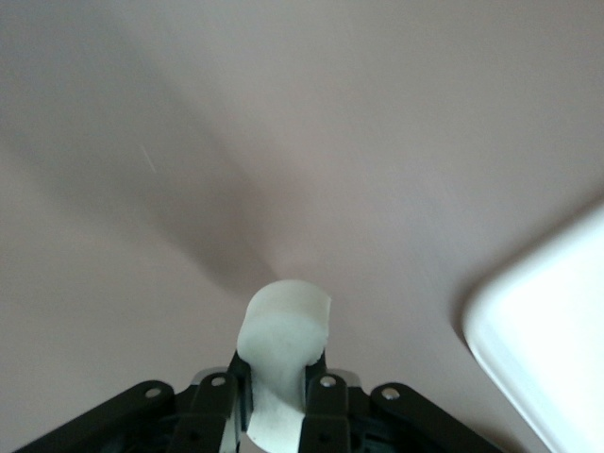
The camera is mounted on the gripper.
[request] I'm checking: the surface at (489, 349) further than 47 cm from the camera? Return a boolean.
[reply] False
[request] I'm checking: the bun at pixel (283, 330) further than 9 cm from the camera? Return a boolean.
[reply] True
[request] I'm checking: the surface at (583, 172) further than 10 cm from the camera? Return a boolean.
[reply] True
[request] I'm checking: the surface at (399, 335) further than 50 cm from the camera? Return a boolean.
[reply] False
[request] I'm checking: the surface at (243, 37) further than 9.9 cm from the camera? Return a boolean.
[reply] True
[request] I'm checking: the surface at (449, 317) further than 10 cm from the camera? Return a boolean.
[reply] True
